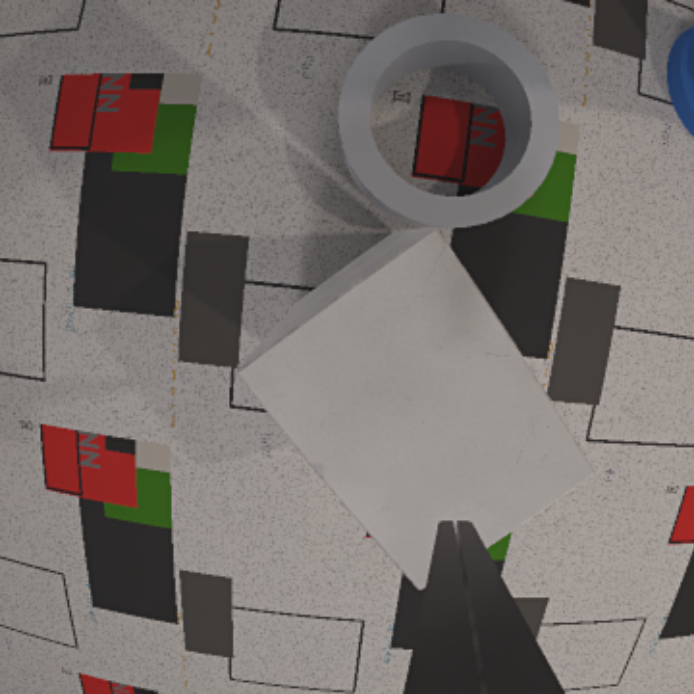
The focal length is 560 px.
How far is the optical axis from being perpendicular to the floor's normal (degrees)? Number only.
79

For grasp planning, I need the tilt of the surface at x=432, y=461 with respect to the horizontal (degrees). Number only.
0

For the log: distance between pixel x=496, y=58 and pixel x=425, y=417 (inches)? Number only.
7

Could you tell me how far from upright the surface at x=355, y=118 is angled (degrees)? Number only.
90

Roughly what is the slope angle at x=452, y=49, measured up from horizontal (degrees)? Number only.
89

